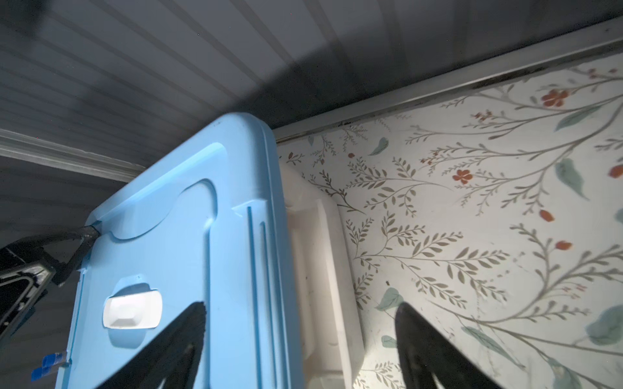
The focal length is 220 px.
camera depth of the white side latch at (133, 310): 17.9 centimeters.
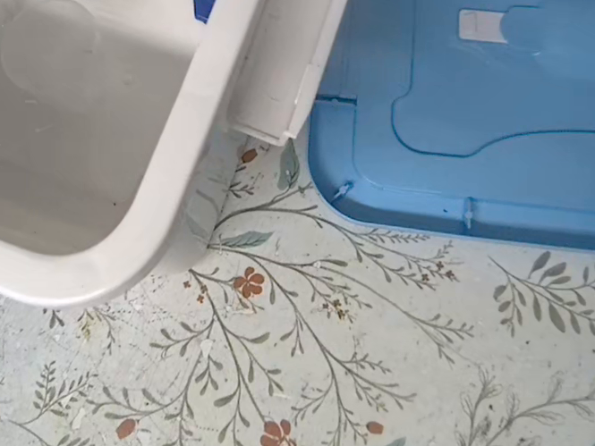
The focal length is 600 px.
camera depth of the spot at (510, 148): 34.1 centimeters.
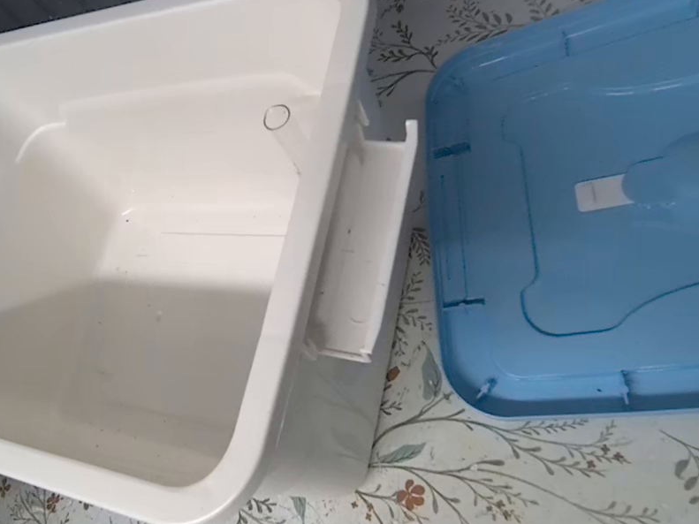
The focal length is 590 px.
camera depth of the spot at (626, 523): 29.5 centimeters.
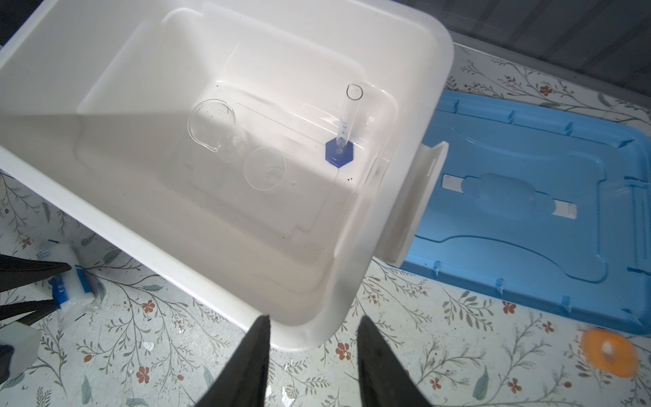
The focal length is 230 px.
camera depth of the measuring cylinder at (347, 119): 23.8 centimeters.
